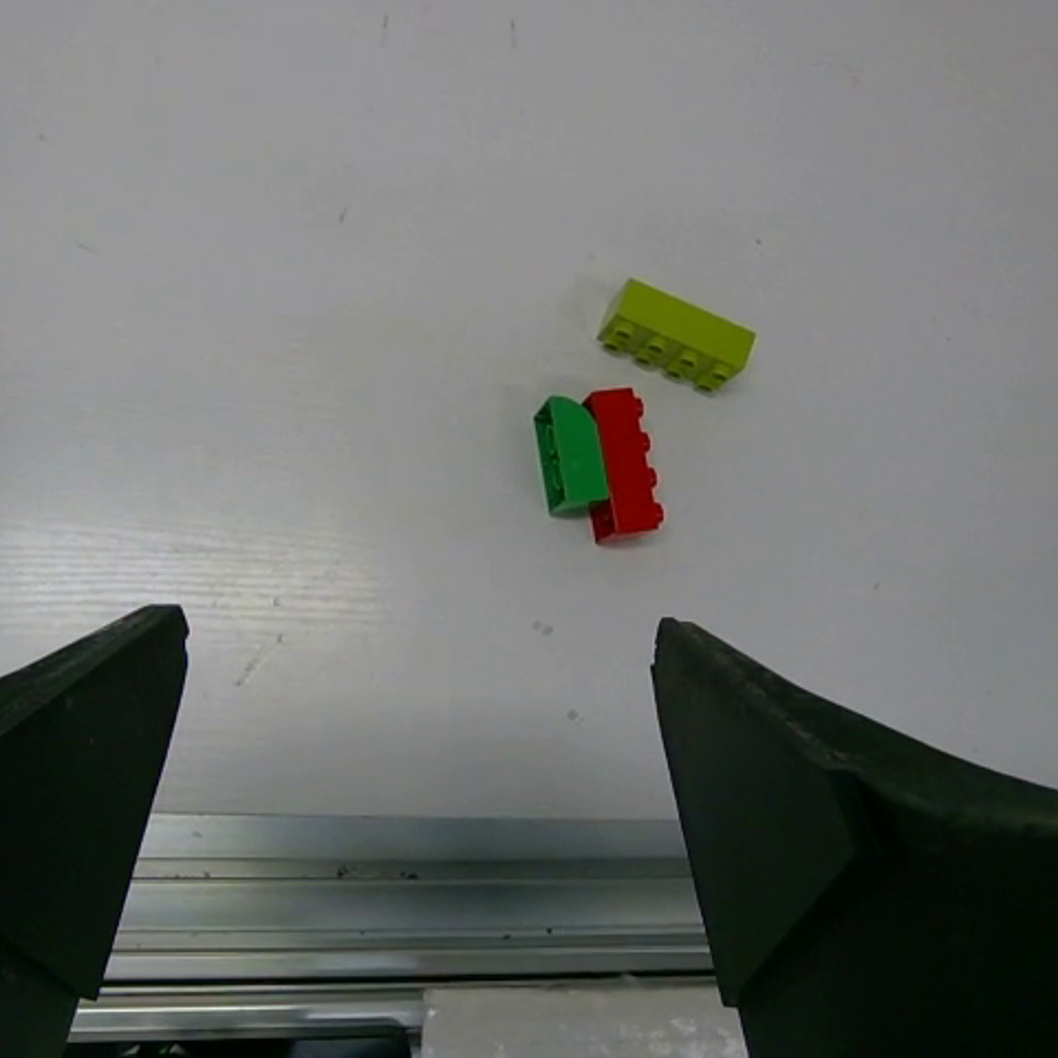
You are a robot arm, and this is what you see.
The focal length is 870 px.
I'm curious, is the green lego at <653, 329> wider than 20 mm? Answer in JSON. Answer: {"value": true}
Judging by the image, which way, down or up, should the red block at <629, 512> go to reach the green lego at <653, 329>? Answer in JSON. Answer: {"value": "up"}
